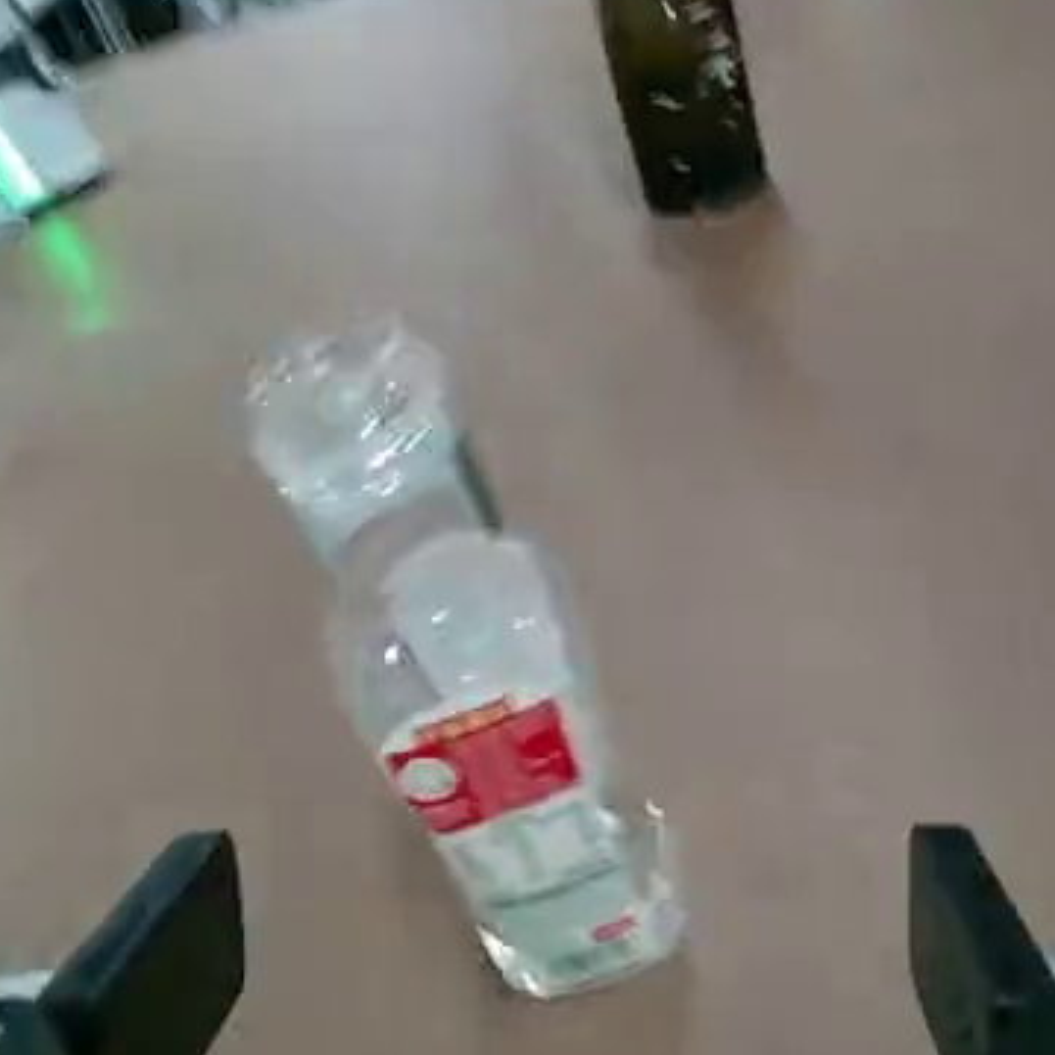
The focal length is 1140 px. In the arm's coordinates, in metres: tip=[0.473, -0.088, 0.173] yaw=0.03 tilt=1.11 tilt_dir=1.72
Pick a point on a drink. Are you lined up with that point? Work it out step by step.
Drink: at (474, 739)
Going straight down, the gripper lands: below the image
Gap right in the image ~ -0.041 m
Gap up in the image ~ 0.066 m
Image right, in the arm's axes = (cos(yaw), sin(yaw)) = (cos(0.03), sin(0.03)) = (1.000, 0.030)
Image up, in the arm's axes = (-sin(yaw), cos(yaw)) = (-0.030, 1.000)
Move = gap right * image right + gap up * image up = -0.041 * (1.000, 0.030) + 0.066 * (-0.030, 1.000) = (-0.043, 0.065) m
New position = tip + move = (0.473, -0.088) + (-0.043, 0.065) = (0.430, -0.023) m
Length of the move = sqrt((-0.043)**2 + 0.065**2) = 0.078 m
Lined up (within 0.02 m)? 0.078 >= 0.02, so no
